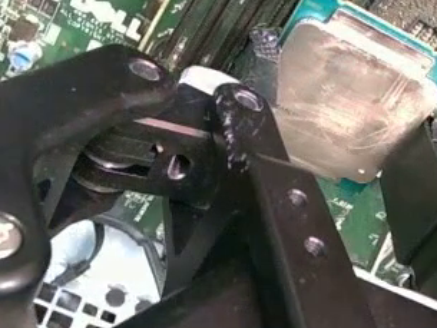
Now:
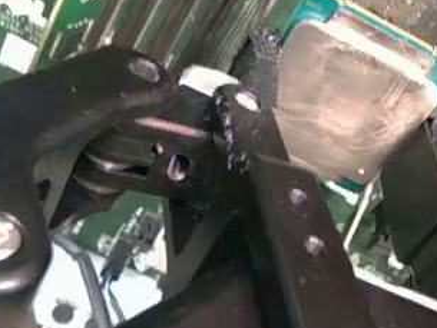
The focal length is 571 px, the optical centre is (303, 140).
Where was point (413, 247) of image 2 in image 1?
on the gripper
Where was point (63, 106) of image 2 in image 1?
on the gripper
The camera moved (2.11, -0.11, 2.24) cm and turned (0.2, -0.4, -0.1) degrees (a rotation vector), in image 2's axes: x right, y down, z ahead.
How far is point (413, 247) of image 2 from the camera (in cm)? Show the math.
In image 1: it moves with the camera, so can't triangulate
Estimated depth ≈ 12.8 cm
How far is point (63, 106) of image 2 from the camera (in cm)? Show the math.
In image 1: it moves with the camera, so can't triangulate
Estimated depth ≈ 8.5 cm
